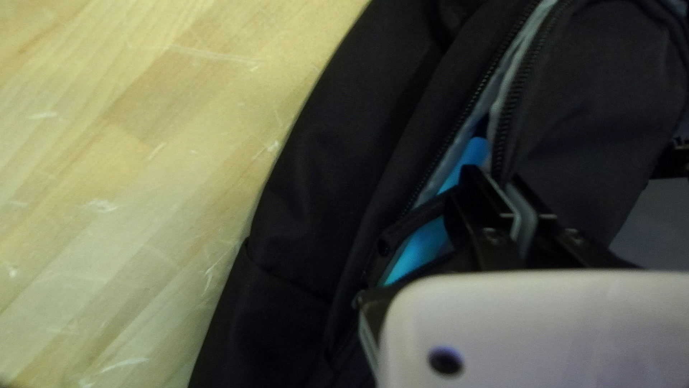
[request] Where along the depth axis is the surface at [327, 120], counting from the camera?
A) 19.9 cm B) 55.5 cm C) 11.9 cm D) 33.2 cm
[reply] A
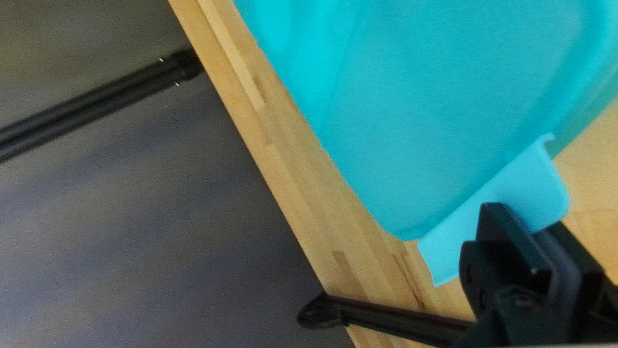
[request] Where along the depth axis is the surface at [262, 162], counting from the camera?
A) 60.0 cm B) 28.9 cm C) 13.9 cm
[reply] A
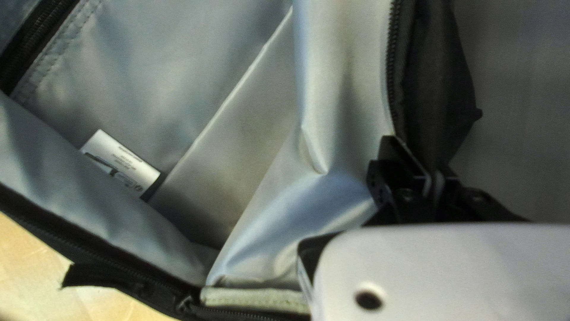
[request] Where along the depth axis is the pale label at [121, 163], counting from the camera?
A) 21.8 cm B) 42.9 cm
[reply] A
